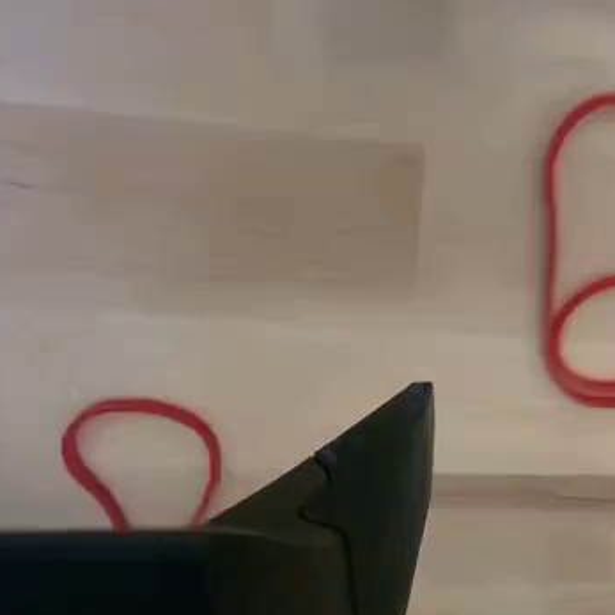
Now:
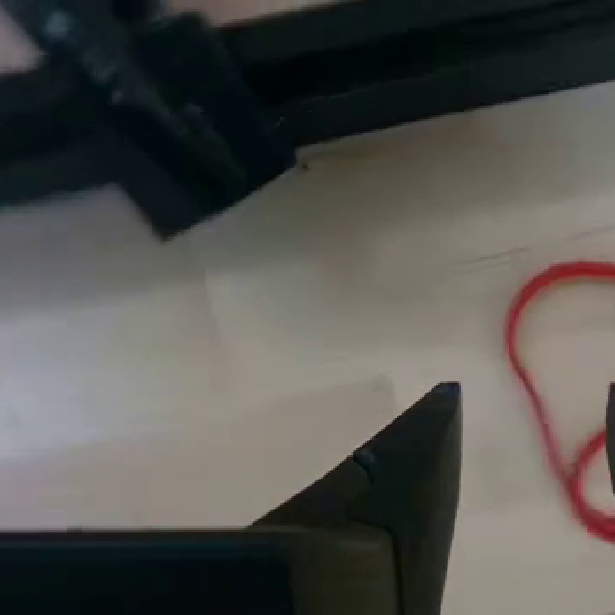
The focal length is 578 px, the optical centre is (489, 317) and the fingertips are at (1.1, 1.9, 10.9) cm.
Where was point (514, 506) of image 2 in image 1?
[492, 335]
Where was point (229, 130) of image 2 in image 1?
out of view
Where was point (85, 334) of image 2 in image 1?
out of view
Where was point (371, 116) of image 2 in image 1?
out of view
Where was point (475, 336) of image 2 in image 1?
[522, 135]
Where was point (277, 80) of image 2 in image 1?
out of view
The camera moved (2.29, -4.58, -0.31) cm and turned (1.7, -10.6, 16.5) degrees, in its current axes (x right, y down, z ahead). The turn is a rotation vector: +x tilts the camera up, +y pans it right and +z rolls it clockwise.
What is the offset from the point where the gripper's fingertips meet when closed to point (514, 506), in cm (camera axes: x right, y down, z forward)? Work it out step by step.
Match in image 1: (492, 335)
Lens distortion: small
Without the rotation = (492, 335) rotated by (-1.7, 10.6, -16.5) degrees = (606, 335)
Shift in y = 335 - 506 = -171 px
Pixels from centre = 335 - 317 = 18 px
Depth = (focal length × move down - pixels from centre × move ahead) / shift = (578 × (-4.58) - 18 × (-0.31)) / (-171) = (-2647.24 - (-5.58)) / (-171) = -2641.66 / (-171) = 15.4 cm
Right of the camera = (x - centre x) × depth / focal length = (514 - 489) × 15.4 / 578 = 0.7 cm
Down from the camera = (y - centre y) × depth / focal length = (506 - 317) × 15.4 / 578 = 5.0 cm
From the fingertips = (right, down, depth) - fingertips = (0.7, 5.0, 15.4) - (1.1, 1.9, 10.9) = (-0.4, 3.1, 4.5) cm
Would closing now pinch that exact spot? no
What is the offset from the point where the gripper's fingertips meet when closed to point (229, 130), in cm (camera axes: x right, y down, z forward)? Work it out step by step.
Match in image 1: out of view, so can't triangulate
Estimated depth ≈ 8.9 cm
Right of the camera = (x - centre x) × depth / focal length = (229 - 489) × 8.9 / 578 = -4.0 cm
Down from the camera = (y - centre y) × depth / focal length = (130 - 317) × 8.9 / 578 = -2.9 cm
From the fingertips = (right, down, depth) - fingertips = (-4.0, -2.9, 8.9) - (1.1, 1.9, 10.9) = (-5.1, -4.8, -2.0) cm
Would closing now pinch that exact spot? no
